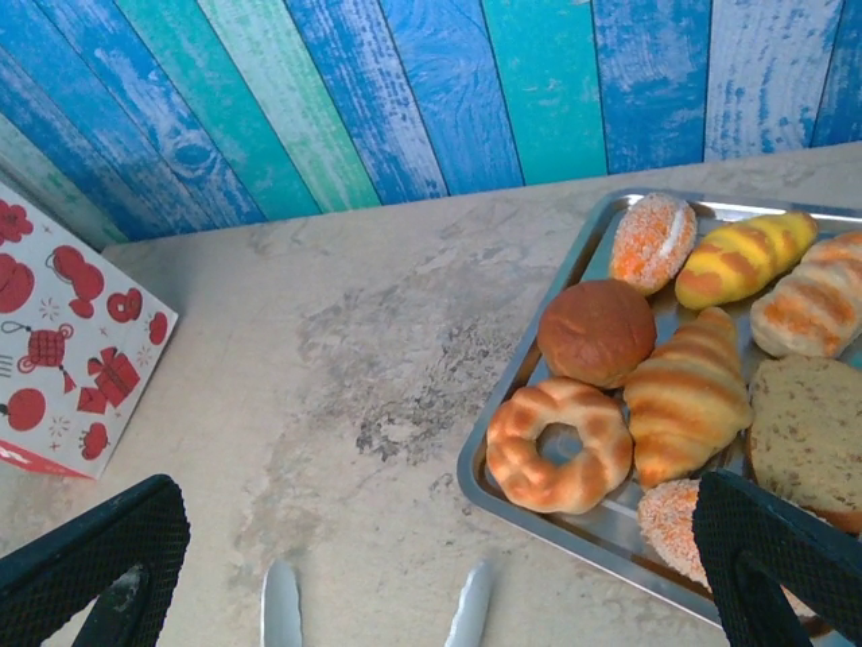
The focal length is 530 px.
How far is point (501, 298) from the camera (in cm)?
51.7
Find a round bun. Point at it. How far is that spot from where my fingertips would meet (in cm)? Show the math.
Where the fingertips would meet: pixel (439, 500), depth ≈ 9.6 cm
Round bun: pixel (597, 329), depth ≈ 39.9 cm
Forward = object depth - fingertip depth = 39.9 - 9.6 = 30.3 cm
Right of the fingertips ≈ 12.4 cm
Down from the fingertips ≈ -2.6 cm
Total distance = √(forward² + right² + down²) = √(30.3² + 12.4² + (-2.6)²) = 32.8 cm
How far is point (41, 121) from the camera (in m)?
0.711
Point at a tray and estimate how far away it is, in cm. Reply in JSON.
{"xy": [602, 535], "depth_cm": 35.7}
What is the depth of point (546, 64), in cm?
50.8
